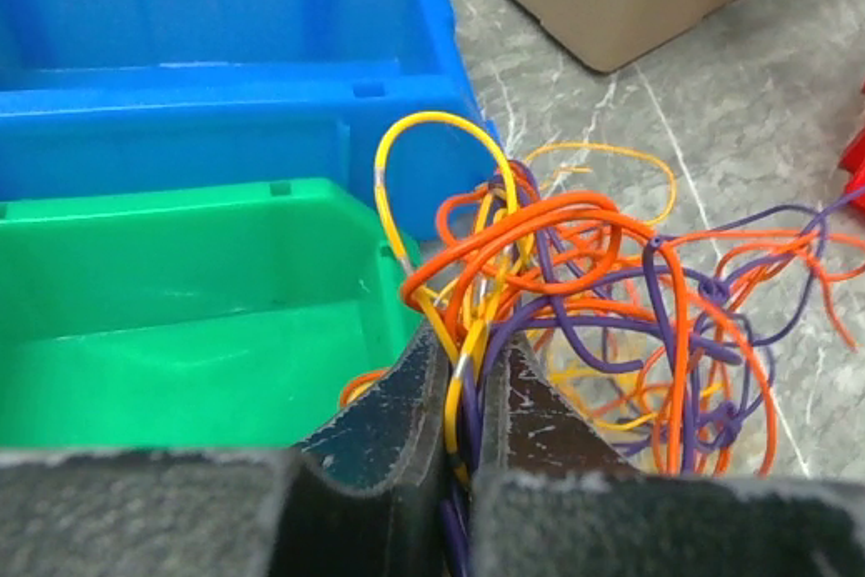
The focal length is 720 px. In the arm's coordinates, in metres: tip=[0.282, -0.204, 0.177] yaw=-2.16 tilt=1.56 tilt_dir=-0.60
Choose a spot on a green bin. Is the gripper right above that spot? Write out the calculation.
Green bin: at (147, 319)
Spot straight below the gripper: (402, 546)
Error right in the image ≈ -0.113 m
Error up in the image ≈ 0.077 m
Image right, in the arm's axes = (cos(yaw), sin(yaw)) = (cos(-2.16), sin(-2.16)) = (-0.556, -0.831)
Image up, in the arm's axes = (-sin(yaw), cos(yaw)) = (0.831, -0.556)
Move = error right × image right + error up × image up = -0.113 × (-0.556, -0.831) + 0.077 × (0.831, -0.556) = (0.127, 0.051) m
New position = tip + move = (0.282, -0.204) + (0.127, 0.051) = (0.409, -0.153) m
Length of the move = √(0.127² + 0.051²) = 0.137 m
Lined up (within 0.02 m)? 0.137 ≥ 0.02, so no
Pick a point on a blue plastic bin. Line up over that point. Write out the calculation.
Blue plastic bin: at (114, 22)
Spot straight below the gripper: (402, 546)
Error right in the image ≈ -0.168 m
Error up in the image ≈ 0.222 m
Image right, in the arm's axes = (cos(yaw), sin(yaw)) = (cos(-2.16), sin(-2.16)) = (-0.556, -0.831)
Image up, in the arm's axes = (-sin(yaw), cos(yaw)) = (0.831, -0.556)
Move = error right × image right + error up × image up = -0.168 × (-0.556, -0.831) + 0.222 × (0.831, -0.556) = (0.278, 0.016) m
New position = tip + move = (0.282, -0.204) + (0.278, 0.016) = (0.560, -0.188) m
Length of the move = √(0.278² + 0.016²) = 0.278 m
Lined up before the move (within 0.02 m)? 0.278 ≥ 0.02, so no
